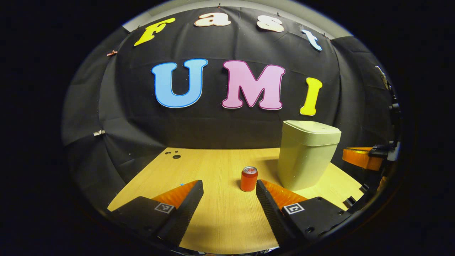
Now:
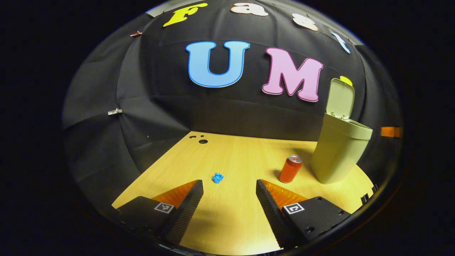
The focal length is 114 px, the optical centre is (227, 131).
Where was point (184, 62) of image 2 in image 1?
[151, 85]
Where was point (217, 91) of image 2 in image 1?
[182, 111]
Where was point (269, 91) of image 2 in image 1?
[229, 106]
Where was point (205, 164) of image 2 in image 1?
[176, 177]
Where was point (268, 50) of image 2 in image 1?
[225, 64]
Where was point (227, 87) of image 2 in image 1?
[190, 106]
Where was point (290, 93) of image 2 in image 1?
[251, 104]
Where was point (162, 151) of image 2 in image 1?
[144, 167]
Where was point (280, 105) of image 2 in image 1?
[242, 117]
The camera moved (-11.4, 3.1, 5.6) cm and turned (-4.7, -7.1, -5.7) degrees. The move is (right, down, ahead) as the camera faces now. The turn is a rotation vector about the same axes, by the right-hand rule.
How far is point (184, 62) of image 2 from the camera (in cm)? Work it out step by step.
Same point in image 1: (151, 85)
Lens distortion: too large to triangulate
Depth by eye ≈ 49.0 cm
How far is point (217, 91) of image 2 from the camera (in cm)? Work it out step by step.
Same point in image 1: (182, 111)
Lens distortion: too large to triangulate
Depth by eye ≈ 56.9 cm
